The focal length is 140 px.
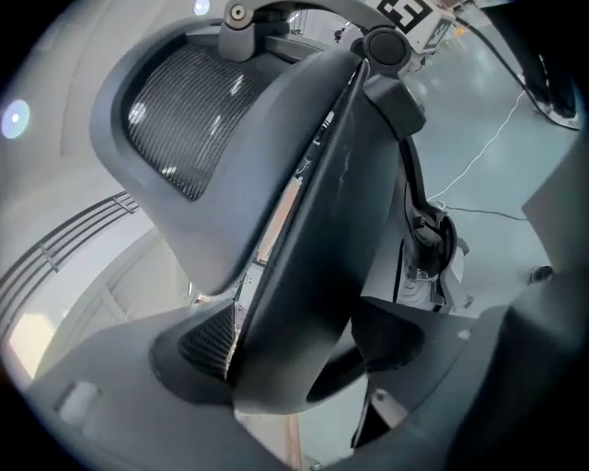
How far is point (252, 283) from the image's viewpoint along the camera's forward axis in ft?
15.896

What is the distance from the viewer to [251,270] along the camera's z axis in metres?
5.333

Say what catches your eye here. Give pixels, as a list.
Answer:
- mesh panel (179, 120)
- marker cube (405, 13)
